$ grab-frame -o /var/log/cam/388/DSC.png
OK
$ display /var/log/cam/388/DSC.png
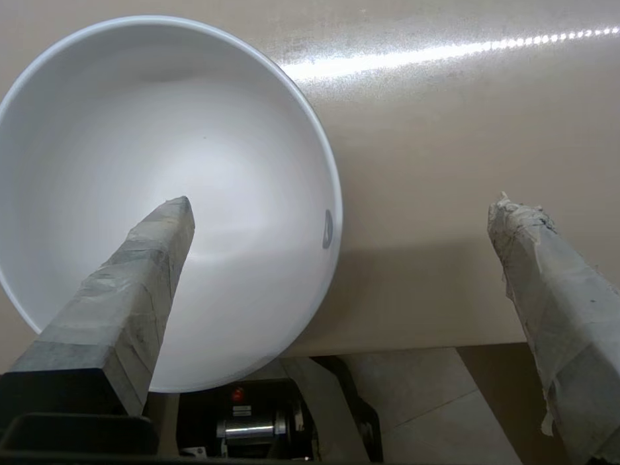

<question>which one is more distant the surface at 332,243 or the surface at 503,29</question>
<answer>The surface at 503,29.</answer>
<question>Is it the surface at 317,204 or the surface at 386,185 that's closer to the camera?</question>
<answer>The surface at 317,204.</answer>
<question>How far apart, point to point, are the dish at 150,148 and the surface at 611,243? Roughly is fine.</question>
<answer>19 centimeters.</answer>
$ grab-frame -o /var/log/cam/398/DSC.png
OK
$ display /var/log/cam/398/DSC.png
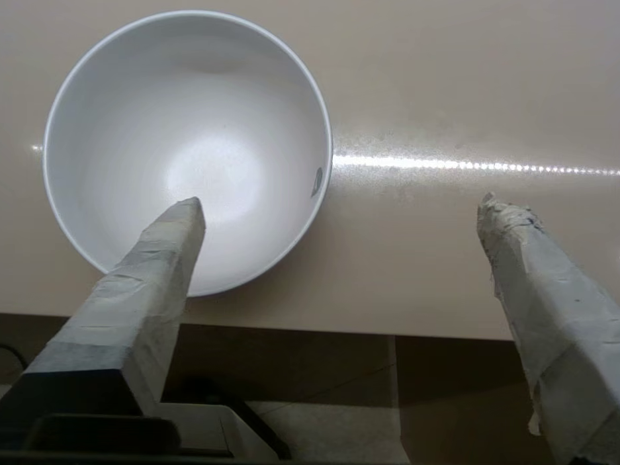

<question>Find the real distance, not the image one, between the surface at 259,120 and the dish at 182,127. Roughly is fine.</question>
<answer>4 centimeters.</answer>
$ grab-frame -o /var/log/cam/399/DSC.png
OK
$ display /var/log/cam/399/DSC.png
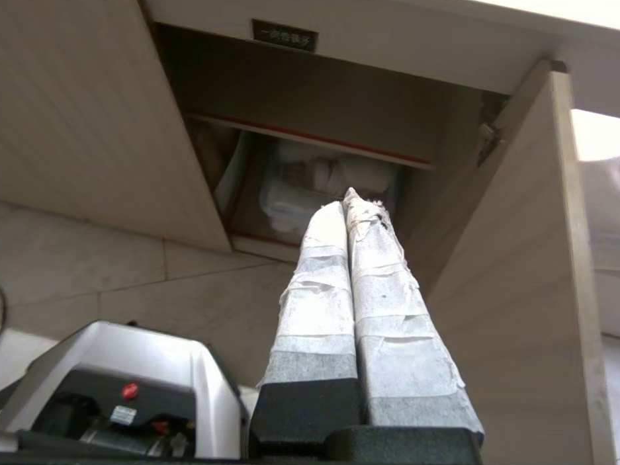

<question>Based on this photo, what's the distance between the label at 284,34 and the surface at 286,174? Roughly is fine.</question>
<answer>58 centimeters.</answer>
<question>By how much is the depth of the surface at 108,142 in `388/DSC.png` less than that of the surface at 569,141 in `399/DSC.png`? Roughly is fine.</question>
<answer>19 centimeters.</answer>
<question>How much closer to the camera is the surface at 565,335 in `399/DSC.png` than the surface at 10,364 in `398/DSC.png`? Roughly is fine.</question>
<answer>85 centimeters.</answer>
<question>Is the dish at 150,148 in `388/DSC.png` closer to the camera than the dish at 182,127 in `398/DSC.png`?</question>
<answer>Yes.</answer>
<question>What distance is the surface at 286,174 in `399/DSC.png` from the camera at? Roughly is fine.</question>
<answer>100 centimeters.</answer>
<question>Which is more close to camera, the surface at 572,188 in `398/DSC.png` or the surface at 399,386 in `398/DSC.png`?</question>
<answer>The surface at 572,188 in `398/DSC.png`.</answer>
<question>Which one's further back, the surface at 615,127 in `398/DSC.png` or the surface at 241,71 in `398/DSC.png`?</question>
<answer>The surface at 615,127 in `398/DSC.png`.</answer>
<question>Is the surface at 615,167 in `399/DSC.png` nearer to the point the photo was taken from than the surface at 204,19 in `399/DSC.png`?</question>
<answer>No.</answer>
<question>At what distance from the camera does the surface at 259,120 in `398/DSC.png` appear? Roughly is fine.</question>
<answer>21 centimeters.</answer>
